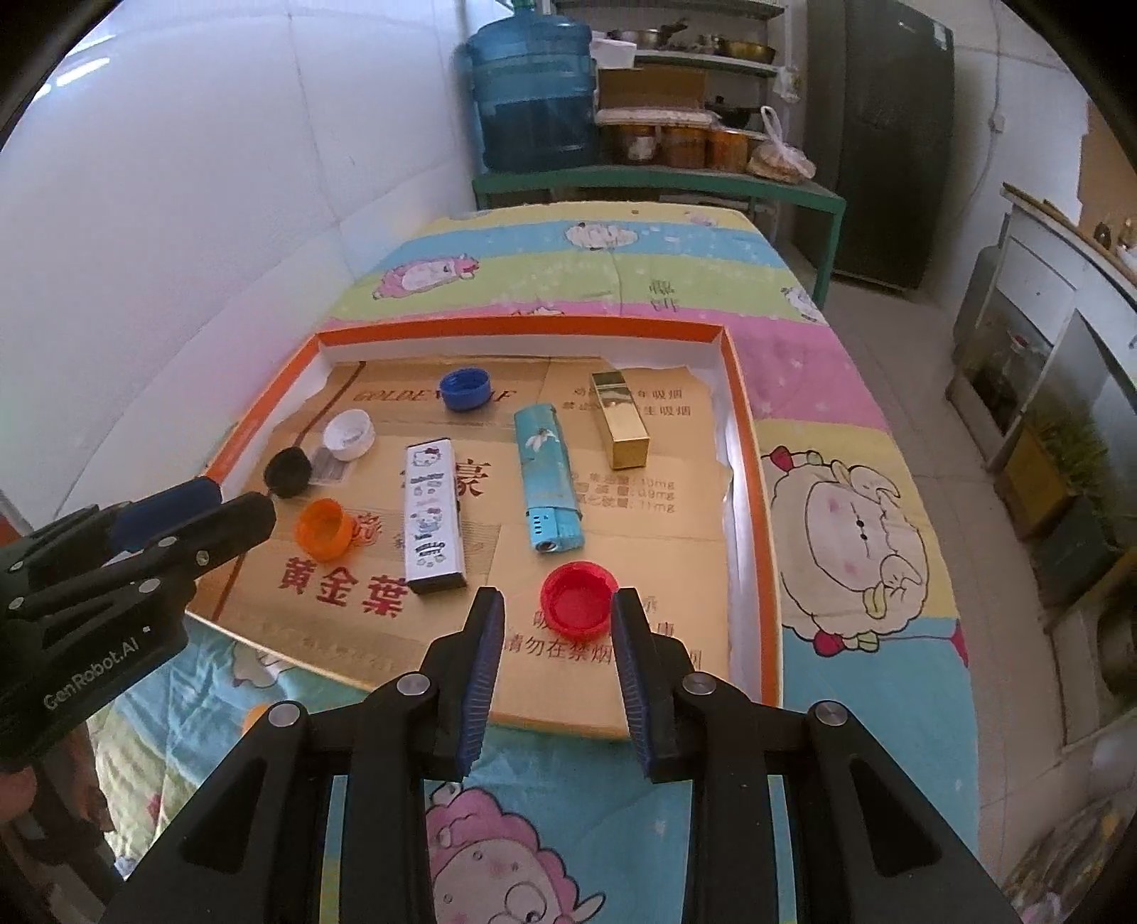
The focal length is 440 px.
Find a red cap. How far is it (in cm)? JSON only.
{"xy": [578, 591], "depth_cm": 17.2}
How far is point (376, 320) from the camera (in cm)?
35.8
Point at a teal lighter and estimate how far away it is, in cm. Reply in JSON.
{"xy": [546, 476], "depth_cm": 19.9}
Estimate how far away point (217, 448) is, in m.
0.28
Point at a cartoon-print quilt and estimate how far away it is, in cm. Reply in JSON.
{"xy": [554, 832], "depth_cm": 11.8}
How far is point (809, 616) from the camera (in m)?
0.16
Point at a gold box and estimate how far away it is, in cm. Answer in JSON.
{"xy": [617, 418], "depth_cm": 21.2}
